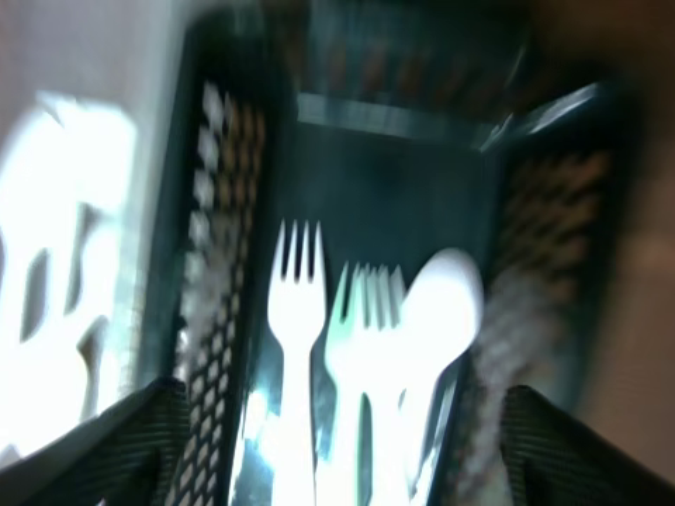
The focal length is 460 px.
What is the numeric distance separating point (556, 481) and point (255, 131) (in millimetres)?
148

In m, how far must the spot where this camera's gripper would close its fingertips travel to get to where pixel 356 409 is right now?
0.125

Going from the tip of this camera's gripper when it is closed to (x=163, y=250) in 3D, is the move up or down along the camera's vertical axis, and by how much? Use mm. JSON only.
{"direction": "up", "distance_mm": 35}

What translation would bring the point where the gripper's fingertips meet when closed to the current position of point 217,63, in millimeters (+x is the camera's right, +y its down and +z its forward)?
(-35, -88, 34)

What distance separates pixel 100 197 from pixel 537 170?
0.184 metres

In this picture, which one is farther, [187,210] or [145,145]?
[145,145]

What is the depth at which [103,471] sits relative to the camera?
0.067 meters

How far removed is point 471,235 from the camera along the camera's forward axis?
20.0cm

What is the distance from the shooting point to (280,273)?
0.203 metres

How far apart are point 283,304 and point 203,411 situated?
0.054 m

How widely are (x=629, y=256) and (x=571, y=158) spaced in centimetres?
8.8

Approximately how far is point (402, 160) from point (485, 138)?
3.6 centimetres

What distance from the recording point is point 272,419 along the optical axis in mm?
219

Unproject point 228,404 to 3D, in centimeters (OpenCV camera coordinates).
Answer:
(-4.9, 6.9, 20.8)

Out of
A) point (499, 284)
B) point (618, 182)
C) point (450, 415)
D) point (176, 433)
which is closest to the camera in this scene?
point (176, 433)

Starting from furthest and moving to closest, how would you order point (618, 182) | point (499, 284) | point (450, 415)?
point (450, 415) → point (499, 284) → point (618, 182)

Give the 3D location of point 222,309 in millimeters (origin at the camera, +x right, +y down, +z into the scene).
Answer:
(-44, 22, 176)

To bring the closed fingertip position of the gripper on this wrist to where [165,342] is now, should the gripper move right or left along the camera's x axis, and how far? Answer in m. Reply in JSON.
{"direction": "left", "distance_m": 0.051}

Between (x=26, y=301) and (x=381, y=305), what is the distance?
0.544ft

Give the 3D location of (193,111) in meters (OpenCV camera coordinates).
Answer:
(-0.039, -0.039, 0.124)

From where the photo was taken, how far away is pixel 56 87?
202 millimetres

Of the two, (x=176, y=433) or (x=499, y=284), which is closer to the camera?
(x=176, y=433)

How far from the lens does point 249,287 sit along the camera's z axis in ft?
0.670

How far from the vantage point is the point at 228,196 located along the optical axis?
0.160 m

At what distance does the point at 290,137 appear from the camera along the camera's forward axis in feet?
0.654

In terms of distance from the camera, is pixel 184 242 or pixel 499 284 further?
pixel 499 284

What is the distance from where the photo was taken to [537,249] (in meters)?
0.158
